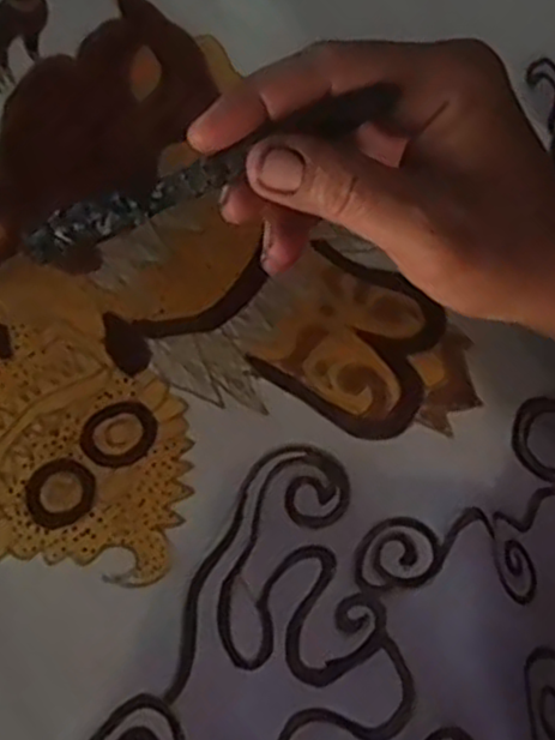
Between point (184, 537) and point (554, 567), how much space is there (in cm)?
16.4

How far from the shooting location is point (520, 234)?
26.7cm

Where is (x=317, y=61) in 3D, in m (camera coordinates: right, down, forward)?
(0.013, -0.101, 0.262)

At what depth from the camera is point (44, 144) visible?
35.5 cm

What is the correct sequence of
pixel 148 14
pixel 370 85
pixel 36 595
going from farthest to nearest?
pixel 148 14
pixel 36 595
pixel 370 85

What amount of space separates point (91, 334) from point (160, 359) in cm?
3.0

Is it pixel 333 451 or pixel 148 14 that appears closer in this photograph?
pixel 333 451

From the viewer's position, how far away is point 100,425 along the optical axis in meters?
0.33

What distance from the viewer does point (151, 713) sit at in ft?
0.99

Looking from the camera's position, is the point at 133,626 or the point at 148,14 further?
the point at 148,14

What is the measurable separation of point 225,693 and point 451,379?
6.12 inches

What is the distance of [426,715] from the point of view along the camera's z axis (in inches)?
12.47

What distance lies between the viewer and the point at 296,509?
1.098 feet

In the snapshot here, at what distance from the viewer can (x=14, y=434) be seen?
32.1 cm

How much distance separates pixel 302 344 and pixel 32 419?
115 millimetres

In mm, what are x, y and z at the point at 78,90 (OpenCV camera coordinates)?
(-90, -127, 363)

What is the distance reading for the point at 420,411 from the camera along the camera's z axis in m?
0.35

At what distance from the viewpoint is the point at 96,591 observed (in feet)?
1.02

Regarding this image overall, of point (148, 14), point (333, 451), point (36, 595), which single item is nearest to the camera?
point (36, 595)

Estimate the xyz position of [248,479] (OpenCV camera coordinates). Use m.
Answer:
(-0.012, 0.043, 0.335)

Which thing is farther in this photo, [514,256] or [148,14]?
[148,14]

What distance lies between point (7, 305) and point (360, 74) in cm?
16.8

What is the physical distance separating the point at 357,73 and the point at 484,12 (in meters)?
0.24
